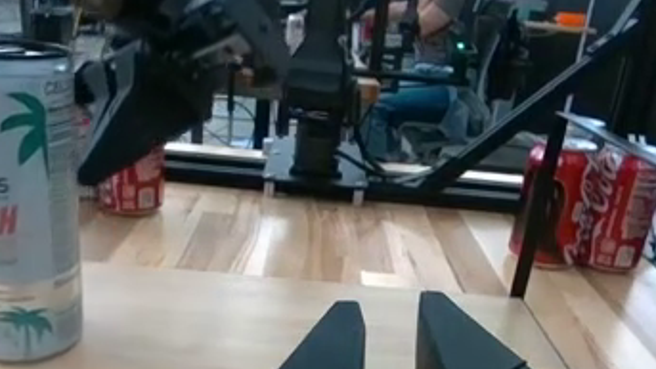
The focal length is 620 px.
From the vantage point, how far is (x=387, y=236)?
67.4cm

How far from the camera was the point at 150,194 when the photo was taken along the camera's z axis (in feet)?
2.13

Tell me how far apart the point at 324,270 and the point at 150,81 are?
27.9cm

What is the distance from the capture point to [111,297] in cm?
39.7

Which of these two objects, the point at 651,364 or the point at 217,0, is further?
the point at 651,364

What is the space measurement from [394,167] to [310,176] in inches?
6.16

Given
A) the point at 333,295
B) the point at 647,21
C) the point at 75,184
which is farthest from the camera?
the point at 647,21

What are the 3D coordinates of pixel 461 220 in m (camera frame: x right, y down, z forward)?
(0.158, 0.044, 0.740)

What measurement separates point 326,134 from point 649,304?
0.39 meters

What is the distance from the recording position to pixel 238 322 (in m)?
0.39

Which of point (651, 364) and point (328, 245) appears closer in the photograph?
point (651, 364)

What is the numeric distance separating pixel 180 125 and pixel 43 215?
9.5 centimetres

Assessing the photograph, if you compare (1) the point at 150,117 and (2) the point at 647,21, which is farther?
(2) the point at 647,21

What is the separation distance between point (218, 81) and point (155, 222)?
0.32m

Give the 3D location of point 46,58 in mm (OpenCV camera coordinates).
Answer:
(-134, -60, 295)

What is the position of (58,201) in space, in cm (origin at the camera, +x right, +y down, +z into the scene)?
(-13.9, 0.9, 31.5)

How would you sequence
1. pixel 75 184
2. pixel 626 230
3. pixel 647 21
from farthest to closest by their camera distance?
pixel 647 21 > pixel 626 230 > pixel 75 184

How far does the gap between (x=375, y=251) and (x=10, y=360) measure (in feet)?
1.25

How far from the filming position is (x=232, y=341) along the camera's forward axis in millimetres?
364

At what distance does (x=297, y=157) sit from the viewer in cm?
77.2

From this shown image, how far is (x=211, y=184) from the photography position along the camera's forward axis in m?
0.78

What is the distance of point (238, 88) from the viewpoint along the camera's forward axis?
0.36 meters

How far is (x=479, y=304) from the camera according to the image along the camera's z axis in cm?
46.8
